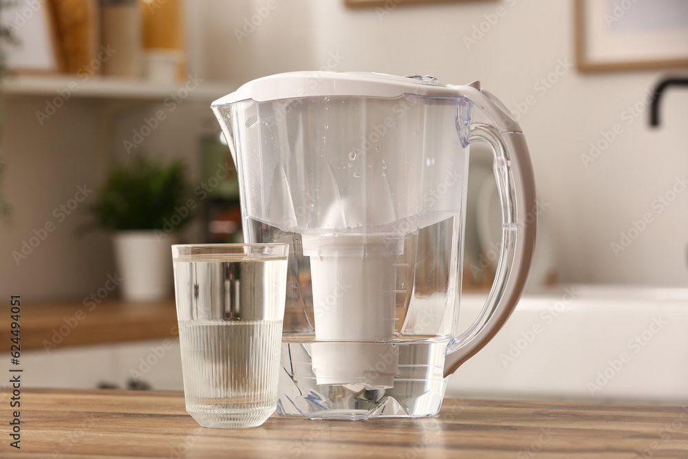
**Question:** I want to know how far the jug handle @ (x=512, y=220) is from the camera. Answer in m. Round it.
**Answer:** around 0.89m

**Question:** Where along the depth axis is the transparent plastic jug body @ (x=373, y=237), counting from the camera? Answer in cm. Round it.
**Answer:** around 87cm

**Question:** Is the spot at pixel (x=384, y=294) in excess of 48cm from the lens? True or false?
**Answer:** true

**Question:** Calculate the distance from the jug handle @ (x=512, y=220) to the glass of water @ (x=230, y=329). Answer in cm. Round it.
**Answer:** around 23cm

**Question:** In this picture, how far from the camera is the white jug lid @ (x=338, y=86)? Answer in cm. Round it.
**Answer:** around 86cm

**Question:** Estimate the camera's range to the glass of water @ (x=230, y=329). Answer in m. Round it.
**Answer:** around 0.83m

